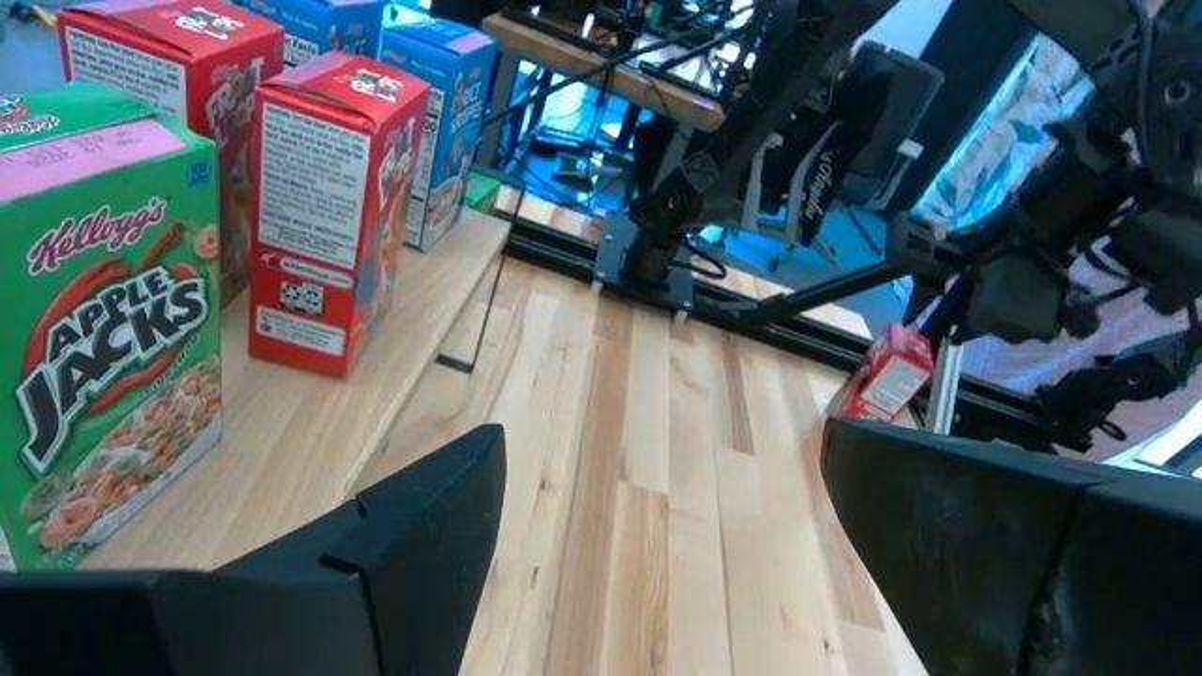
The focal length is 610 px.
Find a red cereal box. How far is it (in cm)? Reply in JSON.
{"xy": [340, 109], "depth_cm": 21.1}
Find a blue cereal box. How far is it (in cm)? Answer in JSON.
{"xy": [436, 47], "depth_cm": 32.0}
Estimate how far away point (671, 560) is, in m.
0.448
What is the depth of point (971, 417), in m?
0.807
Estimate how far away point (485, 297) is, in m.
0.647
